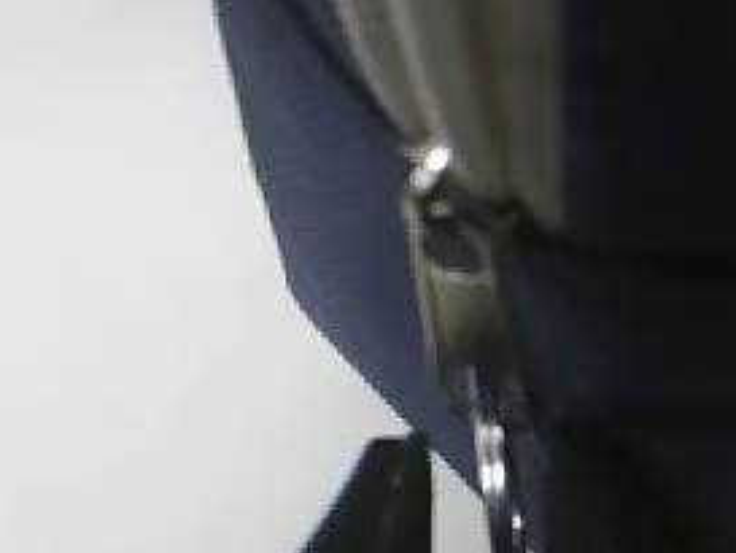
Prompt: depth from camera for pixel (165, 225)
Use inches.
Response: 10.0 inches

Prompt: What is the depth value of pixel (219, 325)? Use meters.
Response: 0.235 meters

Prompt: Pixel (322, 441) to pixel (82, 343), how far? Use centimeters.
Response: 5.2 centimeters

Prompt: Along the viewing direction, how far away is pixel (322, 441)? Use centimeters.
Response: 21.4 centimeters

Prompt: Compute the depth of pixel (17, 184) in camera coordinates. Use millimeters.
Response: 272 millimeters

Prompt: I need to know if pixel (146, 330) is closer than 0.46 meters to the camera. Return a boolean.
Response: true

